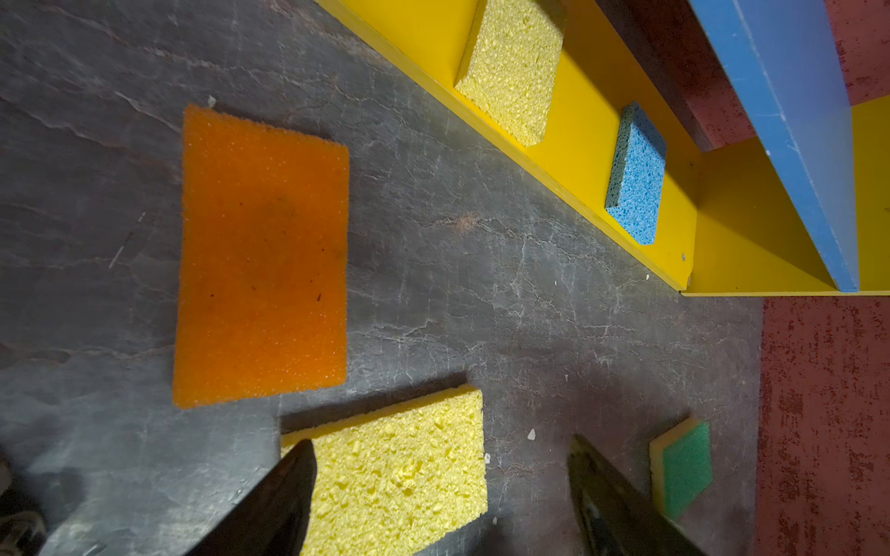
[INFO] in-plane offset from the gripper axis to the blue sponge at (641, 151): 207 mm right, 49 mm up.
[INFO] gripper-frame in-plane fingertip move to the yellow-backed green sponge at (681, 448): 274 mm right, 237 mm down.
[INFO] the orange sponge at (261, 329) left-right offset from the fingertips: 80 mm left.
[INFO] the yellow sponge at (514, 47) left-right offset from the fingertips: 53 mm right.
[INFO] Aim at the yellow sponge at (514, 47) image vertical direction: Up.
